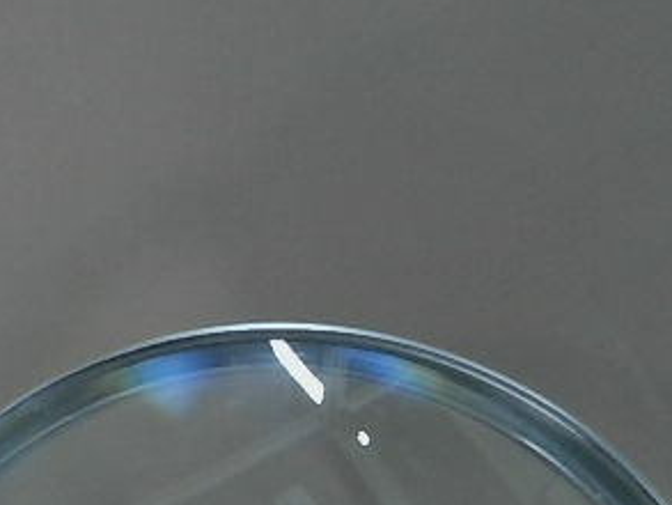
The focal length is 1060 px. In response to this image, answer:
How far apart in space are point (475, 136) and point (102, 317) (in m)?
0.100

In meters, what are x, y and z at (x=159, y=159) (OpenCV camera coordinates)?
(-0.042, -0.022, 0.254)

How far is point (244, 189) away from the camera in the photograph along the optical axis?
10.05 inches

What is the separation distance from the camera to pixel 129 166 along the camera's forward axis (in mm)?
253

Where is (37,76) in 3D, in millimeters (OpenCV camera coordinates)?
(-72, -43, 254)

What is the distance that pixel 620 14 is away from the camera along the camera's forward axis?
271 millimetres

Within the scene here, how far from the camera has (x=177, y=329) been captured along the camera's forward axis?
249mm

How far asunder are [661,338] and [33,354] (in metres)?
0.148

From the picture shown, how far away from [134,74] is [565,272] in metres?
0.113

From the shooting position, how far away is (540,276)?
0.260 m

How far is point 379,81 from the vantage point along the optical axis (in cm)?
26.2

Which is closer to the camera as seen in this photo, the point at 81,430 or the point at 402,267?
the point at 81,430

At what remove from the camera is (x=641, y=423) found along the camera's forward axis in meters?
0.258

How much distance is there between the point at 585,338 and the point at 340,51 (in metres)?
0.090

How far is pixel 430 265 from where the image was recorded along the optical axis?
0.844ft

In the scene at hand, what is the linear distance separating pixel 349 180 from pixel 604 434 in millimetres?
84

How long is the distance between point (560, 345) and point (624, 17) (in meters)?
0.082

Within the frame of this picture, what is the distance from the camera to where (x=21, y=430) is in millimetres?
215

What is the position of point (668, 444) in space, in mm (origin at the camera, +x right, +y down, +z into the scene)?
(77, 45, 258)
